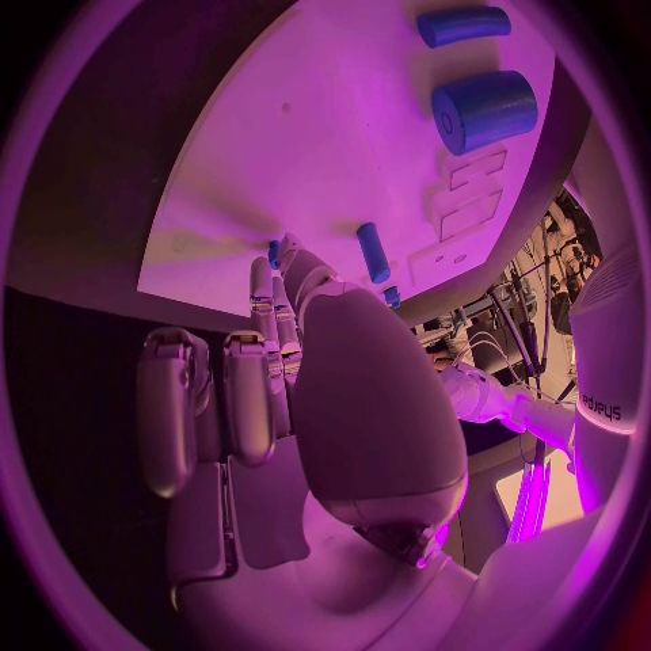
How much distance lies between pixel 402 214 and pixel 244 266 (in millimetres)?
153

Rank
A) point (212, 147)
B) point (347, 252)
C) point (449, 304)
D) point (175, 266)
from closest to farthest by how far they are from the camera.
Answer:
point (212, 147) < point (175, 266) < point (347, 252) < point (449, 304)

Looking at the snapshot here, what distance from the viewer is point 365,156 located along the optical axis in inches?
3.77

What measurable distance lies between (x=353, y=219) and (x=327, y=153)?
0.058 meters

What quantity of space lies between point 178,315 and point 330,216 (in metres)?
0.227

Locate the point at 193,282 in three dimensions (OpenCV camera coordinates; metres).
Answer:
(-0.132, -0.035, 0.160)

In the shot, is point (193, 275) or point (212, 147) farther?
point (193, 275)

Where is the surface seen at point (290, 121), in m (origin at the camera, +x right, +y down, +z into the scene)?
(-0.015, -0.084, 0.071)

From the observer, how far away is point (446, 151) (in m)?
0.090

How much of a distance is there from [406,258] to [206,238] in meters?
0.218

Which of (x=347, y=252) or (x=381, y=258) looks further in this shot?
(x=347, y=252)

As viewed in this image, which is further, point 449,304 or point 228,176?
point 449,304

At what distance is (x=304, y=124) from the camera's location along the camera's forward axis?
74 millimetres

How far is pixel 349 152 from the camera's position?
9.2 cm

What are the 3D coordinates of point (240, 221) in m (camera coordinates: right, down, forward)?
(-0.059, -0.061, 0.118)

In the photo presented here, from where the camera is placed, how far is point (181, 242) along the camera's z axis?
0.112 metres

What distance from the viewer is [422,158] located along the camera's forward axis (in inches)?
3.83

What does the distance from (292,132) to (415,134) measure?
0.253 feet

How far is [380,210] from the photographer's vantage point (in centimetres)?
13.9

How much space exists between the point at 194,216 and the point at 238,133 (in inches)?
2.26

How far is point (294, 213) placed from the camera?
0.412 ft

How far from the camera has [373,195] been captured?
12.5cm

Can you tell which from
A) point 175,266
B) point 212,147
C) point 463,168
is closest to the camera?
point 212,147
